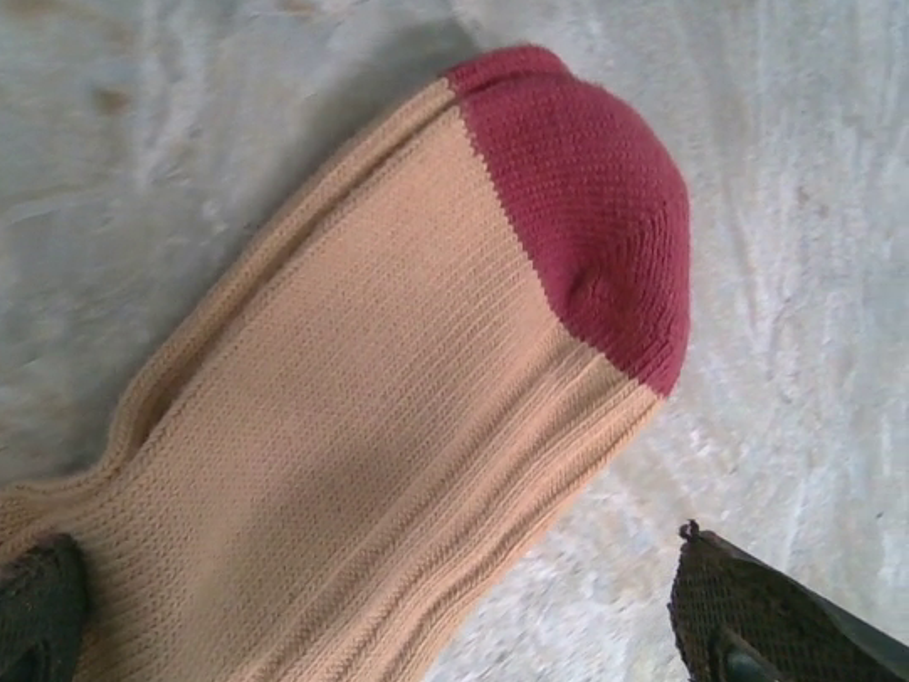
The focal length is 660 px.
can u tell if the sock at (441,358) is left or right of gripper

The sock at (441,358)? right.

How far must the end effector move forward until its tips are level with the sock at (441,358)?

Approximately 41 mm.

